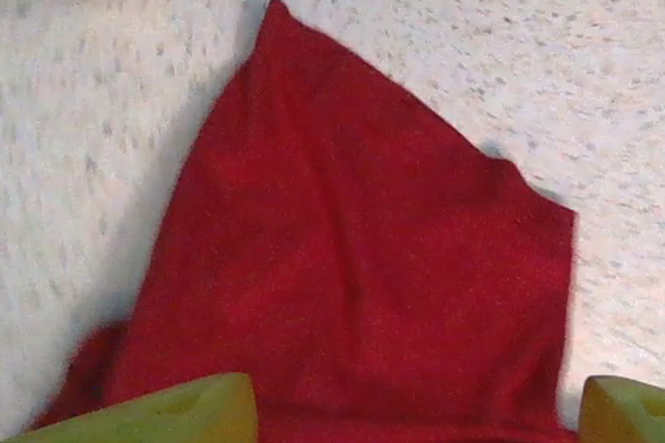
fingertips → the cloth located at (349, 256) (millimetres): 169
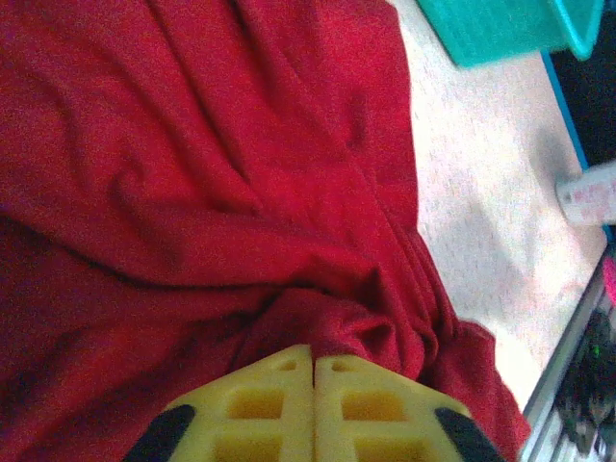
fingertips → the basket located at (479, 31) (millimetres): 369
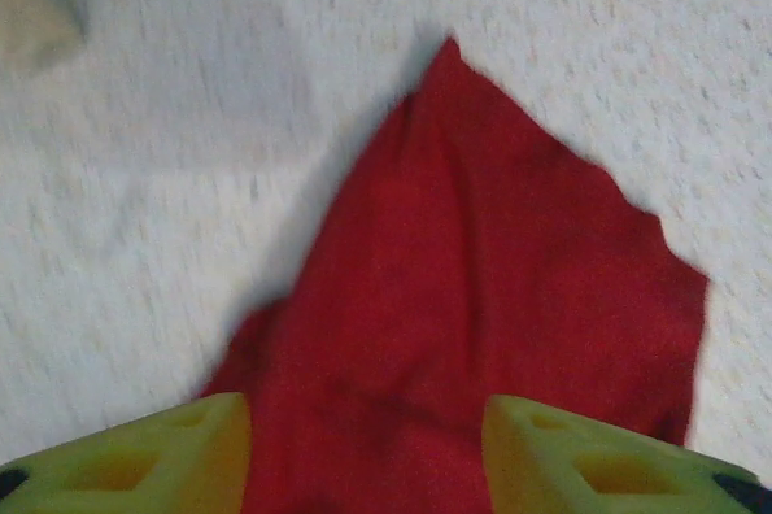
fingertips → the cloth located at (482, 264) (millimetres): 145
